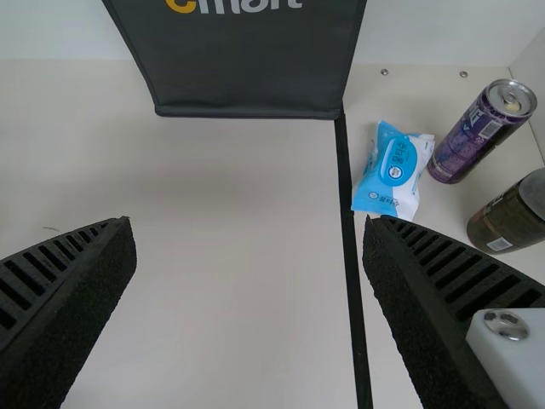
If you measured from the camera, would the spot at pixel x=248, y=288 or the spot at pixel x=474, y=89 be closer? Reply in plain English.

The closer one is the spot at pixel x=248, y=288.

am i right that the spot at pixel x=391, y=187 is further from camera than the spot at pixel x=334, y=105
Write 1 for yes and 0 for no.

0

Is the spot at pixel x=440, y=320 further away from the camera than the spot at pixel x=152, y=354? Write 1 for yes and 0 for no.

0

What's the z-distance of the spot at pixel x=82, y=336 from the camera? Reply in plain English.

It's about 0.081 meters away.

